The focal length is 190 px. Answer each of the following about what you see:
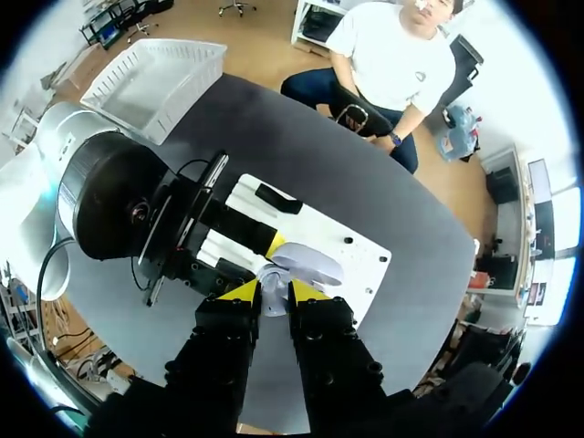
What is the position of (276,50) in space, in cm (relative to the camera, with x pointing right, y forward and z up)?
(-4.7, 130.0, 147.8)

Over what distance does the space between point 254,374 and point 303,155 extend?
404 millimetres

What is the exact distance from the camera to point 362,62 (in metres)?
0.489

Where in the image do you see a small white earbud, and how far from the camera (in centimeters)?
[271, 302], 10.4 centimeters

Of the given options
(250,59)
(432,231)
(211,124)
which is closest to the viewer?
(211,124)

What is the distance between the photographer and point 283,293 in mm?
107

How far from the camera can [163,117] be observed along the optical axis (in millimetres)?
256

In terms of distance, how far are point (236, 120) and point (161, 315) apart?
1.225 feet

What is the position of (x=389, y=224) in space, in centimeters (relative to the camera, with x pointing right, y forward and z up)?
(20.3, 32.3, -2.3)

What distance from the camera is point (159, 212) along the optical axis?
0.113 metres

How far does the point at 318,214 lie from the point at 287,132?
0.515ft

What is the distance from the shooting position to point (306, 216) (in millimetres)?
300

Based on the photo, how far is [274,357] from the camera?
26.3 centimetres

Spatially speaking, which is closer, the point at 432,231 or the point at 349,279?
the point at 349,279

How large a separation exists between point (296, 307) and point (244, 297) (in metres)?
0.027

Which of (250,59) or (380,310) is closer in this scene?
(380,310)

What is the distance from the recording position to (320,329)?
6.8 cm

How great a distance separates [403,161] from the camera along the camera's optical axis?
0.678 metres
